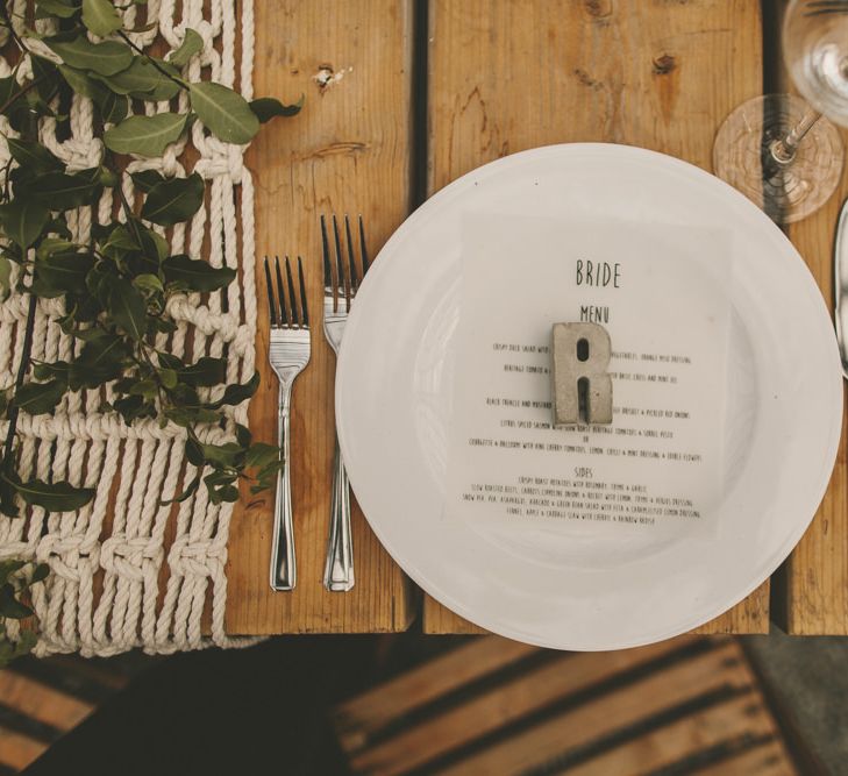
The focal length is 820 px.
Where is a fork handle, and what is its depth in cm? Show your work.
Location: (283, 504)
Edge pixels: (283, 588), (285, 385)
Apparent size = √((285 - 283)² + (588 - 385)²) = 203 px
Actual size ≈ 11.3 cm
Depth = focal length × actual size / apparent size = 820 × 11.3 / 203 = 45.6 cm
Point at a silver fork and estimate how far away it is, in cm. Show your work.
Location: (335, 330)
Edge pixels: (339, 589), (346, 215)
Apparent size = √((346 - 339)² + (589 - 215)²) = 374 px
Actual size ≈ 20.7 cm
Depth = focal length × actual size / apparent size = 820 × 20.7 / 374 = 45.4 cm
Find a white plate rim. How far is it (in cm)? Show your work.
Location: (485, 618)
Edge pixels: (457, 178), (712, 618)
Apparent size = √((712 - 457)² + (618 - 178)²) = 509 px
Actual size ≈ 26.5 cm
Depth = focal length × actual size / apparent size = 820 × 26.5 / 509 = 42.7 cm
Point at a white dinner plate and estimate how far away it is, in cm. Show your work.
Location: (567, 562)
Edge pixels: (336, 388), (839, 433)
Apparent size = √((839 - 336)² + (433 - 388)²) = 505 px
Actual size ≈ 26.7 cm
Depth = focal length × actual size / apparent size = 820 × 26.7 / 505 = 43.4 cm
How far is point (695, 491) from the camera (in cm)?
43.6
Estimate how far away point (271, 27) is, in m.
0.47
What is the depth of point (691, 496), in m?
0.44
